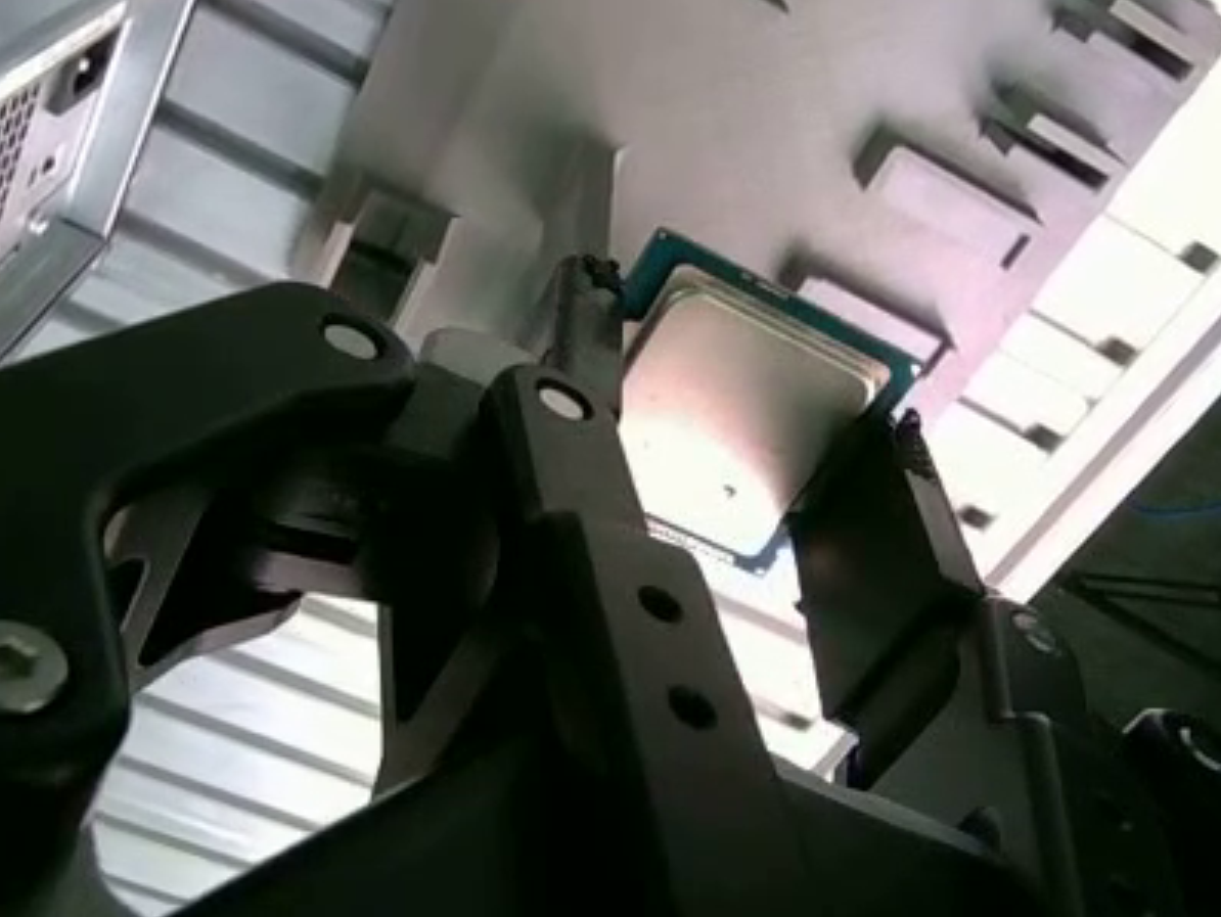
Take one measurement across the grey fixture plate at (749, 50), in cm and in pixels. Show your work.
Real span ≈ 22.7 cm
Endpoints: (391, 25), (1196, 83)
Span in pixels = √((1196 - 391)² + (83 - 25)²) = 807 px
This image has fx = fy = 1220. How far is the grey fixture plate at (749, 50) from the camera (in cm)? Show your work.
Distance from the camera = focal length · real span / span in pixels = 1220 · 22.7 / 807 = 34.3 cm
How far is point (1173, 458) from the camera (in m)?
1.451
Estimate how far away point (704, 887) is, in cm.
6.9
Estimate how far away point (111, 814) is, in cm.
53.5
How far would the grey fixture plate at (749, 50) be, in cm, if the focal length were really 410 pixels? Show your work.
Distance from the camera = focal length · real span / span in pixels = 410 · 22.7 / 807 = 11.5 cm
